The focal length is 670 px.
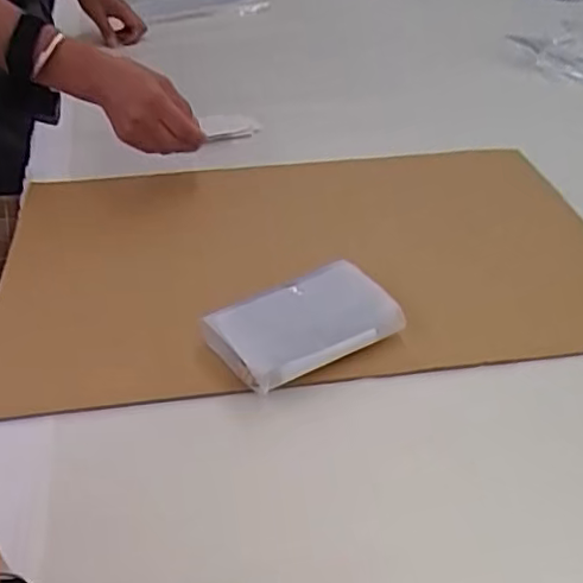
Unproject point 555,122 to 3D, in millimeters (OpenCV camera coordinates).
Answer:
(403, -246, 1059)

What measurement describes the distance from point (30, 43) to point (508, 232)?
20.90 inches

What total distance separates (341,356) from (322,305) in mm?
43

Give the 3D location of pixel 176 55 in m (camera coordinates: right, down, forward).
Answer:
(-0.188, -0.378, 1.193)

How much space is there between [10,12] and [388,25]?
2.393 ft

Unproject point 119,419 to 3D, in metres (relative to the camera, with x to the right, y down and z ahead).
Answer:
(-0.125, 0.097, 0.487)

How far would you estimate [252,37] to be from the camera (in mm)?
1220

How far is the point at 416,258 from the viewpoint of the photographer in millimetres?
786

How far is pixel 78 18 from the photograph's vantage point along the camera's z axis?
112.9 centimetres

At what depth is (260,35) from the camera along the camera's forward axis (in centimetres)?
122.0

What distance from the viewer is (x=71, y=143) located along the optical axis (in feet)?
2.802

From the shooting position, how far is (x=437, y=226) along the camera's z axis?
30.40 inches

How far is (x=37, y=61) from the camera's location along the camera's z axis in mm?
716

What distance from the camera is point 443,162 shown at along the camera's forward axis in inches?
31.79

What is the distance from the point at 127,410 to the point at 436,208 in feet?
1.416

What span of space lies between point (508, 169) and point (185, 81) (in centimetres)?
65.9

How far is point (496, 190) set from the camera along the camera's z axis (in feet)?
2.459

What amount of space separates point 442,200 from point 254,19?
2.211ft
